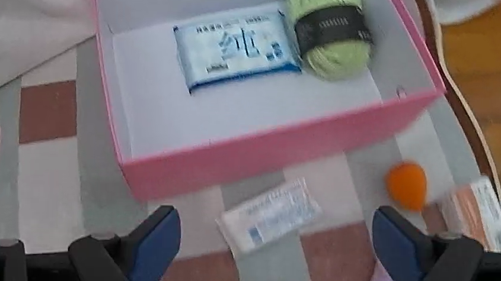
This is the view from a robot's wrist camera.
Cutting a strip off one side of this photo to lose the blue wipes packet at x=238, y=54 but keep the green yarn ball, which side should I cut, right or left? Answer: Left.
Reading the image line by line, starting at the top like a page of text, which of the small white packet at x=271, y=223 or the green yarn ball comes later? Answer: The small white packet.
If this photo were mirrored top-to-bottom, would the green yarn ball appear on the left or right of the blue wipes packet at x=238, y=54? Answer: Right.
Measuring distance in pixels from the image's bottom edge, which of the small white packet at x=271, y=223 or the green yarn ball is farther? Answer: The green yarn ball.
